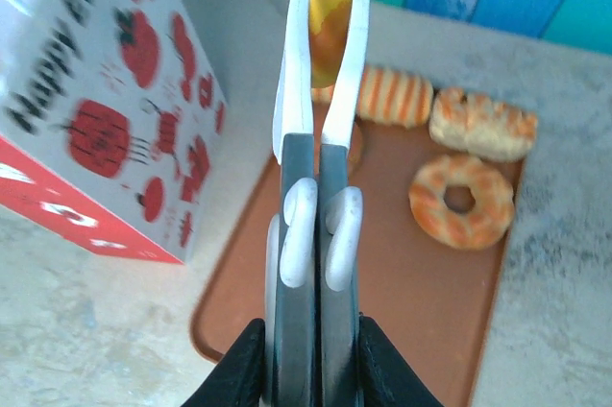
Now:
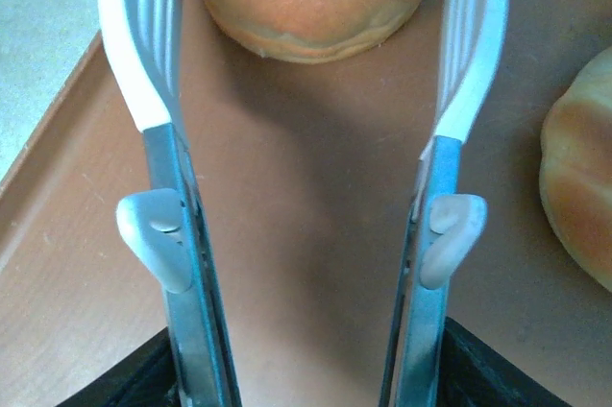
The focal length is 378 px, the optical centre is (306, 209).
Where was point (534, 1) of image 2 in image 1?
[401, 152]
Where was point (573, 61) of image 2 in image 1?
[418, 169]
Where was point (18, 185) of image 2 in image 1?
[231, 239]
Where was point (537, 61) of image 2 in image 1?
[406, 171]
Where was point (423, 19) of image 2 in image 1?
[363, 164]
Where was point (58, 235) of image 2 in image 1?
[245, 255]
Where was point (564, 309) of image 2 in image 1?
[432, 253]
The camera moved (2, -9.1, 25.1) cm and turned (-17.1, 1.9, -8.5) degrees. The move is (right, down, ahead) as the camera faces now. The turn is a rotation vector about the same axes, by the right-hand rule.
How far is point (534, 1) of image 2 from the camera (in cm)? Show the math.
In image 1: (401, 152)
Lens distortion: small
Corrected for the turn = (401, 152) rotated by (17.1, -1.9, 8.5) degrees = (412, 45)
Parallax in x = 412 − 534 = -122 px
Pixels from centre = 412 − 306 = 106 px
Depth = (focal length × move right − pixels from centre × move ahead) ÷ parallax = (378 × 2 − 106 × 25.1) ÷ (-122) = (756 − 2660.6) ÷ (-122) = -1904.6 ÷ (-122) = 15.6 cm
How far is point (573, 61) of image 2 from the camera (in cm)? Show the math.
In image 1: (418, 169)
Lens distortion: small
Corrected for the turn = (418, 169) rotated by (17.1, -1.9, 8.5) degrees = (426, 67)
Parallax in x = 426 − 573 = -147 px
Pixels from centre = 426 − 306 = 120 px
Depth = (focal length × move right − pixels from centre × move ahead) ÷ parallax = (378 × 2 − 120 × 25.1) ÷ (-147) = (756 − 3012) ÷ (-147) = -2256 ÷ (-147) = 15.3 cm
